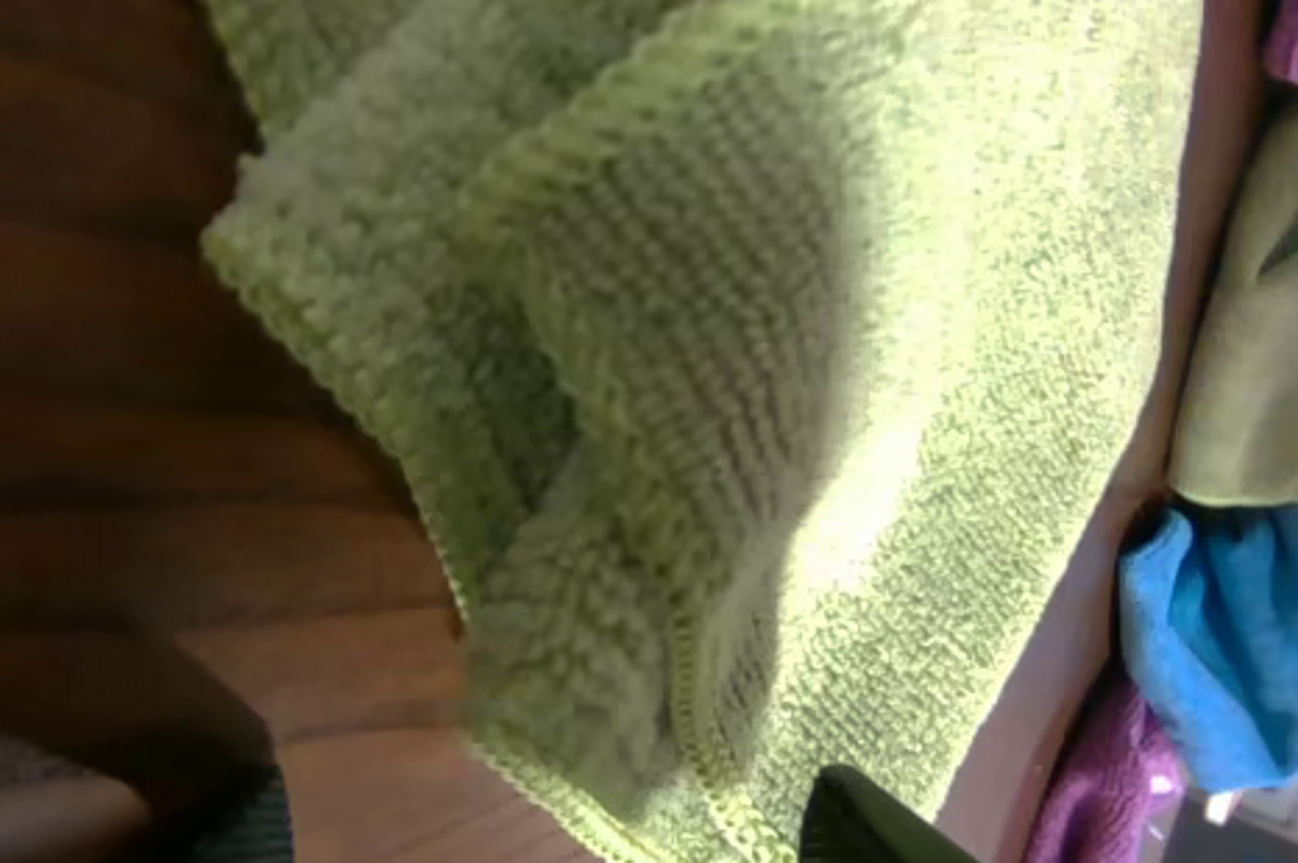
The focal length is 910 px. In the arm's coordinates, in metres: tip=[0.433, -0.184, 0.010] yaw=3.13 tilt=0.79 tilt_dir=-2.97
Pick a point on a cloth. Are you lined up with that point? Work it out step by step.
Cloth: pixel (700, 251)
Going straight down, the gripper lands at: (411, 731)
Offset right in the image ≈ 0.027 m
Offset up in the image ≈ 0.055 m
Image right, in the arm's axes = (cos(yaw), sin(yaw)) = (cos(3.13), sin(3.13)) = (-1.000, 0.012)
Image up, in the arm's axes = (-sin(yaw), cos(yaw)) = (-0.012, -1.000)
Move = offset right * image right + offset up * image up = 0.027 * (-1.000, 0.012) + 0.055 * (-0.012, -1.000) = (-0.028, -0.055) m
Target = tip + move = (0.433, -0.184) + (-0.028, -0.055) = (0.405, -0.239) m
Length of the move = sqrt((-0.028)^2 + (-0.055)^2) = 0.062 m
Lined up (within 0.02 m)? 0.062 >= 0.02, so no
